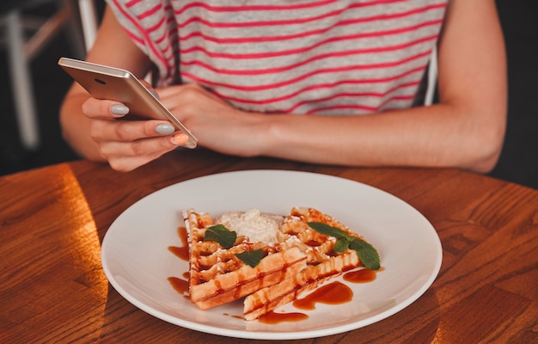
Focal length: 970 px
End to end, the smartphone at (121, 90) spans about 13.4 cm.
The waffle at (272, 271) appears at a camera distance of 76.9 cm.
